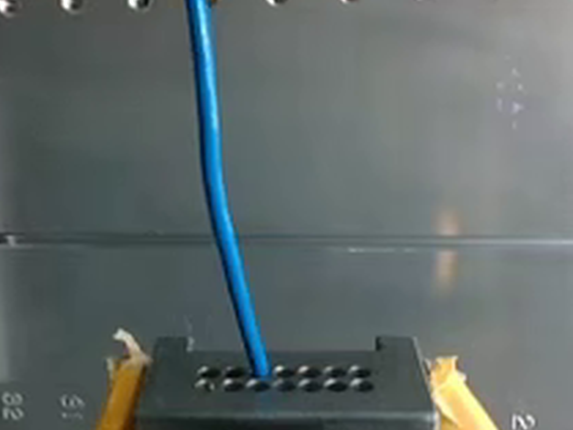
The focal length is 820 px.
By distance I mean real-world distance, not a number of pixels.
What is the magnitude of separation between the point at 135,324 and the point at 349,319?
0.066 metres

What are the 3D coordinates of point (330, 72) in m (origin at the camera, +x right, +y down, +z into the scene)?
(0.012, -0.040, 0.235)

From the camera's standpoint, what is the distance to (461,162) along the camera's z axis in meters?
0.232

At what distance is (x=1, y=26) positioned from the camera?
0.248 metres

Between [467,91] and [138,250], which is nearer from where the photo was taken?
[467,91]

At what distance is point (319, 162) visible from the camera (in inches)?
9.38

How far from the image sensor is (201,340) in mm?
251

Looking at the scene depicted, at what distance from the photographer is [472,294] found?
0.236m

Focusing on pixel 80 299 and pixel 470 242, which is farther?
pixel 80 299

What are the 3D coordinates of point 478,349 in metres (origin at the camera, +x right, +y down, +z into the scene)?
(0.056, 0.039, 0.238)

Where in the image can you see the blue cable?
(215, 168)

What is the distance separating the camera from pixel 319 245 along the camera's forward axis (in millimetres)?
241

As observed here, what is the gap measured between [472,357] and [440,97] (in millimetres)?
75

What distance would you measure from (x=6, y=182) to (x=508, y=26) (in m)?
0.153

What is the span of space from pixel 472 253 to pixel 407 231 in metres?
0.019

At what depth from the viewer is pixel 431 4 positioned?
0.228 meters

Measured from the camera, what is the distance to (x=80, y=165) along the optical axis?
0.818 feet
